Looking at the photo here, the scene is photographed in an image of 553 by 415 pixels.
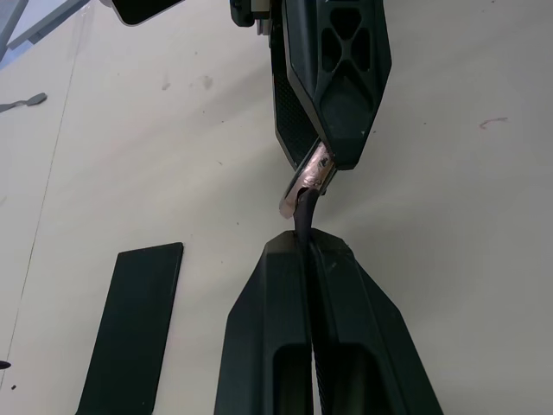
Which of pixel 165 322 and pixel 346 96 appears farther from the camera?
pixel 165 322

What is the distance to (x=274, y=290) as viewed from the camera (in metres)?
0.067

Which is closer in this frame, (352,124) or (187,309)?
(352,124)

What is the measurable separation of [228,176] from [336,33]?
16.7cm

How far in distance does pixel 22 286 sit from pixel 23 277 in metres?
0.010

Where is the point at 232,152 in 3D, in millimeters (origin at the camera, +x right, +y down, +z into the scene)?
(-32, -41, 254)

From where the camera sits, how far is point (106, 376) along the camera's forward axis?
21.0 cm

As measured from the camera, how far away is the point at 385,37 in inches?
3.56

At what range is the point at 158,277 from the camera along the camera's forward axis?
22.9 centimetres

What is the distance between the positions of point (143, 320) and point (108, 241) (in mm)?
91

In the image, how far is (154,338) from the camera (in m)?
0.206

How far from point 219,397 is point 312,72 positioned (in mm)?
74

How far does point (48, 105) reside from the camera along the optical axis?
0.492 meters

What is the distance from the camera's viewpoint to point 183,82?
339 millimetres

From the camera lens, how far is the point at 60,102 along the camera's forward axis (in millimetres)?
478

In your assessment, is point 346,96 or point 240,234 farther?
point 240,234

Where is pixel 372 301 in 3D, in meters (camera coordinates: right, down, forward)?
(0.020, 0.019, 0.068)

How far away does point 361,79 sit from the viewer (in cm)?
8.5

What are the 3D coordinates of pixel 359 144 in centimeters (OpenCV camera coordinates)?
(2.2, -1.6, 8.8)

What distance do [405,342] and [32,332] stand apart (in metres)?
0.310

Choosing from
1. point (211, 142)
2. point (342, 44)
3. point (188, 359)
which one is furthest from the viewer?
point (211, 142)

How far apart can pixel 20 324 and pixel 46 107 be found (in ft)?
1.146

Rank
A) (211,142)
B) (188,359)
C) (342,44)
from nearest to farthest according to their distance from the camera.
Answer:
(342,44) < (188,359) < (211,142)
